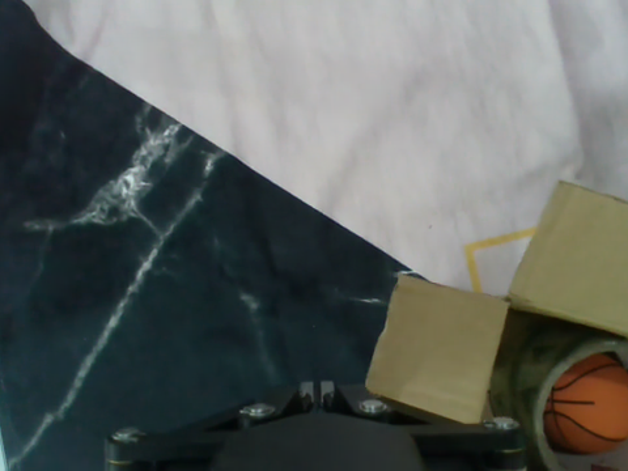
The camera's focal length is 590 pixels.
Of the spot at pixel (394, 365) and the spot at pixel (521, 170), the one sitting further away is the spot at pixel (521, 170).
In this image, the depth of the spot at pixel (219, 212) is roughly 395 mm.
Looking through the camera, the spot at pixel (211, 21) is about 397 mm away.
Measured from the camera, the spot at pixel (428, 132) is 393 mm away.
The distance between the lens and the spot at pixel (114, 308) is 395 mm.
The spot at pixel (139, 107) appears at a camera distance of 397 mm.
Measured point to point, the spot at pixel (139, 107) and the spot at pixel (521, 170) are 258 mm apart.
